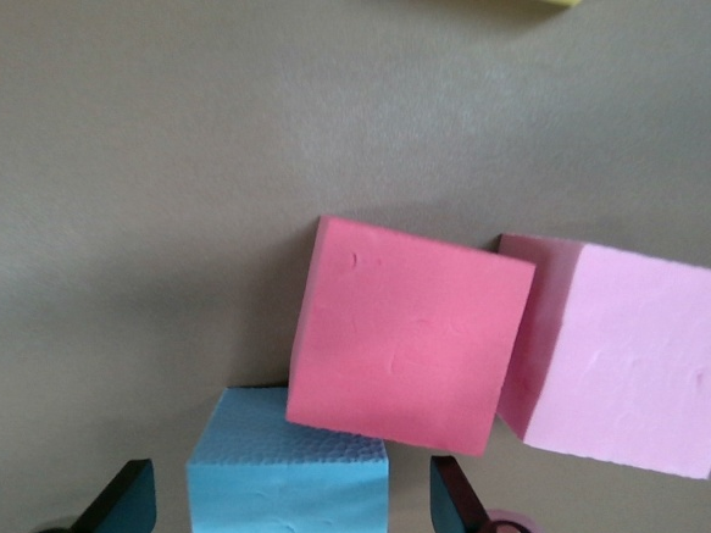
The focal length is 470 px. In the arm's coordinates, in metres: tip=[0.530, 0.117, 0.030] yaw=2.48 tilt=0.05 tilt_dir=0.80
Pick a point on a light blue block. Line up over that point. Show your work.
Light blue block: at (287, 505)
Where the gripper would land: (292, 466)
Error right in the image ≈ 0.000 m
Error up in the image ≈ 0.003 m
Image right, in the arm's axes = (cos(yaw), sin(yaw)) = (cos(2.48), sin(2.48)) = (-0.789, 0.614)
Image up, in the arm's axes = (-sin(yaw), cos(yaw)) = (-0.614, -0.789)
Move = error right × image right + error up × image up = 0.000 × (-0.789, 0.614) + 0.003 × (-0.614, -0.789) = (-0.002, -0.002) m
New position = tip + move = (0.530, 0.117) + (-0.002, -0.002) = (0.528, 0.115) m
Length of the move = √((-0.002)² + (-0.002)²) = 0.003 m
Already lined up (within 0.02 m)? 0.003 < 0.02, so yes
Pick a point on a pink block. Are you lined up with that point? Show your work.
Pink block: at (614, 354)
Where the gripper would land: (292, 466)
Error right in the image ≈ 0.094 m
Error up in the image ≈ 0.045 m
Image right, in the arm's axes = (cos(yaw), sin(yaw)) = (cos(2.48), sin(2.48)) = (-0.789, 0.614)
Image up, in the arm's axes = (-sin(yaw), cos(yaw)) = (-0.614, -0.789)
Move = error right × image right + error up × image up = 0.094 × (-0.789, 0.614) + 0.045 × (-0.614, -0.789) = (-0.102, 0.022) m
New position = tip + move = (0.530, 0.117) + (-0.102, 0.022) = (0.428, 0.139) m
Length of the move = √((-0.102)² + 0.022²) = 0.104 m
Lined up (within 0.02 m)? 0.104 ≥ 0.02, so no
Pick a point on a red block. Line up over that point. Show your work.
Red block: at (406, 333)
Where the gripper would land: (292, 466)
Error right in the image ≈ 0.034 m
Error up in the image ≈ 0.053 m
Image right, in the arm's axes = (cos(yaw), sin(yaw)) = (cos(2.48), sin(2.48)) = (-0.789, 0.614)
Image up, in the arm's axes = (-sin(yaw), cos(yaw)) = (-0.614, -0.789)
Move = error right × image right + error up × image up = 0.034 × (-0.789, 0.614) + 0.053 × (-0.614, -0.789) = (-0.059, -0.021) m
New position = tip + move = (0.530, 0.117) + (-0.059, -0.021) = (0.471, 0.096) m
Length of the move = √((-0.059)² + (-0.021)²) = 0.063 m
Already lined up (within 0.02 m)? 0.063 ≥ 0.02, so no
